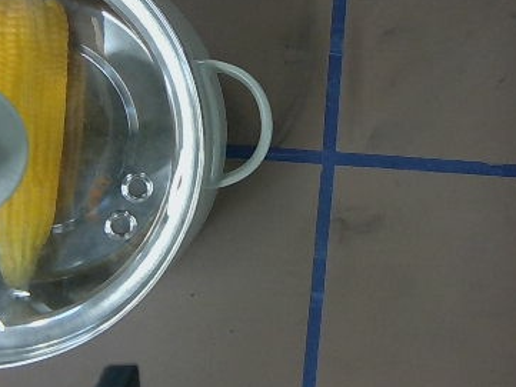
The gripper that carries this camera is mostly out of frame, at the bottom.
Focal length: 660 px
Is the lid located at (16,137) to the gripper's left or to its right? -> left
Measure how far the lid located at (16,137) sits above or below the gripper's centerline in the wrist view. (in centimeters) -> 4.0 up
